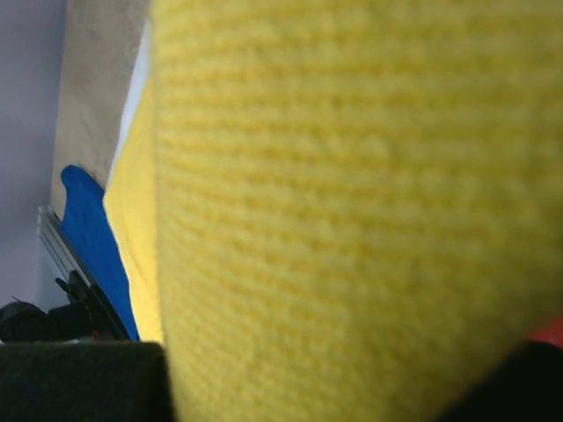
[INFO] pixel (84, 207)–pixel (47, 380) distance (metres): 0.689
[INFO] range to pixel (47, 380) (metres): 0.031
[INFO] pixel (51, 83) z distance from camera (metres): 0.700
[INFO] pixel (59, 120) camera distance (metres): 0.724
[INFO] measured distance pixel (51, 83) to pixel (117, 292) (metres): 0.419
[INFO] deeper object, pixel (119, 65) vs pixel (30, 77): pixel (30, 77)
